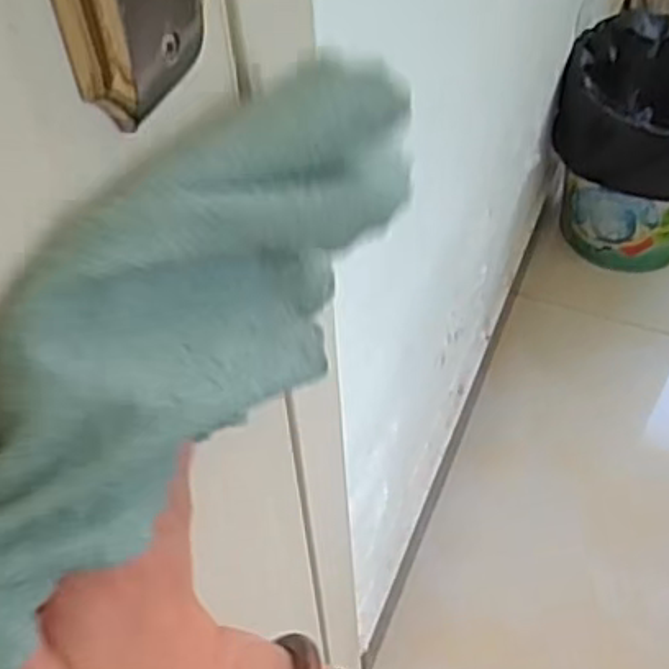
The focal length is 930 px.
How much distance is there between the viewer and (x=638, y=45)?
120.1 cm

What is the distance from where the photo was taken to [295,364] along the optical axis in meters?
0.29

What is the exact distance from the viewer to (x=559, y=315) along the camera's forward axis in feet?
4.30

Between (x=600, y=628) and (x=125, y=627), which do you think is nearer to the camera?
(x=125, y=627)

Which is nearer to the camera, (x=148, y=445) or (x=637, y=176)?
(x=148, y=445)

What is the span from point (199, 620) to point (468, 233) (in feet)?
2.17

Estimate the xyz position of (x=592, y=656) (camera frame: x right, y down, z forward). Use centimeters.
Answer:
(27.5, 34.3, 94.9)

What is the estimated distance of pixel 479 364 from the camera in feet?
3.71

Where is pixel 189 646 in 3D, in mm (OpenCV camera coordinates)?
(-45, 97, 283)

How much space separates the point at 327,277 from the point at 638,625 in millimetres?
749

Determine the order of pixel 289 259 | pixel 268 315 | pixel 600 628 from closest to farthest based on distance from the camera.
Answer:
pixel 268 315 < pixel 289 259 < pixel 600 628

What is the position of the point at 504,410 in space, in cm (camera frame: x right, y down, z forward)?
(21.4, 9.6, 116.0)

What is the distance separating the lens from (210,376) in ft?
0.84

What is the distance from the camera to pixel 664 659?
36.71 inches

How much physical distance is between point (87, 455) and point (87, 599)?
49mm

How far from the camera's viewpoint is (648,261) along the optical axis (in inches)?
50.86

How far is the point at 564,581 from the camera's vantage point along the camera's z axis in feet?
3.27

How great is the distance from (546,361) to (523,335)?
74mm

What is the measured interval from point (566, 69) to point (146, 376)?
41.97 inches

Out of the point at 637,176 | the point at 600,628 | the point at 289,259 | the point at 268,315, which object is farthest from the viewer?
the point at 637,176

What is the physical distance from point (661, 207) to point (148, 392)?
109.9 cm

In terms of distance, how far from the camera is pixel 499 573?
101.6cm
